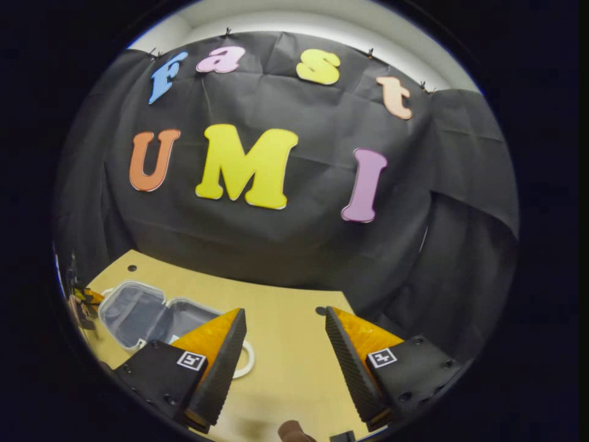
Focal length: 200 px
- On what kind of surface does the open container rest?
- It rests on a light-coloured wooden table.
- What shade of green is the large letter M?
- The letter M is yellow, not green.
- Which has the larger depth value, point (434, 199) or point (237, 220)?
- Of point (434, 199) and point (237, 220), the one farther from the camera is point (434, 199).
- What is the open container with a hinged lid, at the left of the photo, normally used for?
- It is normally used for storing or carrying items.
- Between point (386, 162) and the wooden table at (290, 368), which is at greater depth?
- Looking at point (386, 162) and the wooden table at (290, 368), the one further back is point (386, 162).
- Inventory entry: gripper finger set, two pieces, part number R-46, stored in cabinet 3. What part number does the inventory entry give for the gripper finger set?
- The part number given is R-46.
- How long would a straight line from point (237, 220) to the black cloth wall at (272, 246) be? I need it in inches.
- The straight-line distance between point (237, 220) and the black cloth wall at (272, 246) is 6.9 in.
